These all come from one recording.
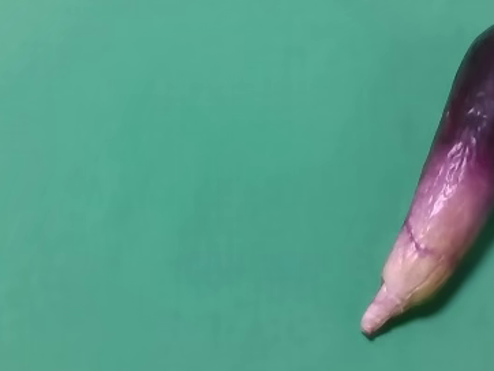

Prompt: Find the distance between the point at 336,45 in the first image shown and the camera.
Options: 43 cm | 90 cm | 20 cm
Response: 43 cm

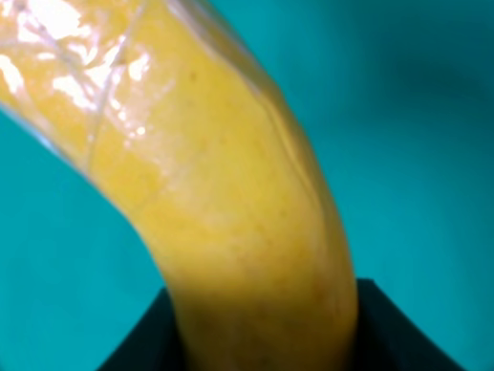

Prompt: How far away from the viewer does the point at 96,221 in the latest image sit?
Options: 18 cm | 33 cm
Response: 33 cm

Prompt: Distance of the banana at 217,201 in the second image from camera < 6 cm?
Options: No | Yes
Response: No

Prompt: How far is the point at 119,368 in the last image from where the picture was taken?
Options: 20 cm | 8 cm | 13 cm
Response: 8 cm

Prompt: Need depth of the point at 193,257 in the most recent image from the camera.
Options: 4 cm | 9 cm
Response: 9 cm

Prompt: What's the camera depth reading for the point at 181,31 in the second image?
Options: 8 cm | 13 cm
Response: 8 cm

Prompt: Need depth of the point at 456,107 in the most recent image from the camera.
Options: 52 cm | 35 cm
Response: 35 cm

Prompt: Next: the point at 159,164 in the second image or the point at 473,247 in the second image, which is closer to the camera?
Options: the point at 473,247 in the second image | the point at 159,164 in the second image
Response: the point at 159,164 in the second image

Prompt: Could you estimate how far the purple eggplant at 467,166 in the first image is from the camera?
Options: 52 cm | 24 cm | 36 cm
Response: 36 cm

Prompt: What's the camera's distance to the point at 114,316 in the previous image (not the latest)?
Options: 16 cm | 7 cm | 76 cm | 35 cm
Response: 35 cm

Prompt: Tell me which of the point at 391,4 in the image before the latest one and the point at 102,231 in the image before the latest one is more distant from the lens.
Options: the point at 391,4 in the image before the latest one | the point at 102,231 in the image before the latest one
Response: the point at 391,4 in the image before the latest one

